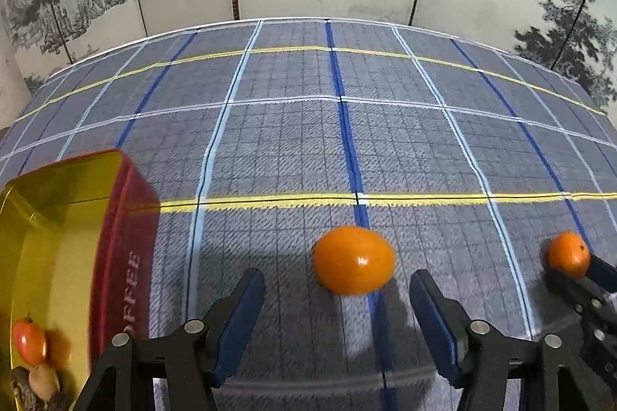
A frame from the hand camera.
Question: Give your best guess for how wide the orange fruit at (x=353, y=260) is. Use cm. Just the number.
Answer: 4.0

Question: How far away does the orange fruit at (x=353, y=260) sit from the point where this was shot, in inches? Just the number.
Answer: 4.8

